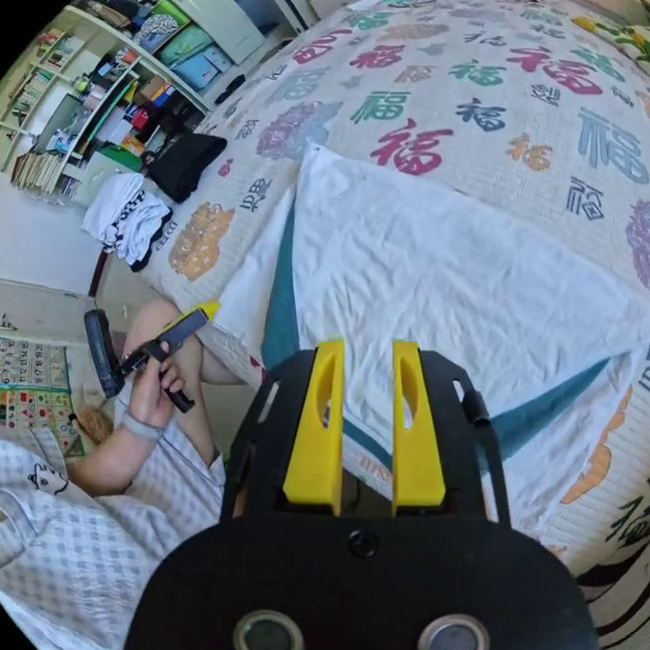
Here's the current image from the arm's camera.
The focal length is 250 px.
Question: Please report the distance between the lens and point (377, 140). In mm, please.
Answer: 307mm.

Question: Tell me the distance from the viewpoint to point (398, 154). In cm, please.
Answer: 29cm.

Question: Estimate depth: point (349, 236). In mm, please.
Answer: 300mm.

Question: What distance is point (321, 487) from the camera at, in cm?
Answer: 6cm.

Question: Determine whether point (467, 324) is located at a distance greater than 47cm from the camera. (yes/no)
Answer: No.

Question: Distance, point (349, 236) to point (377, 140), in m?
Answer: 0.16m.

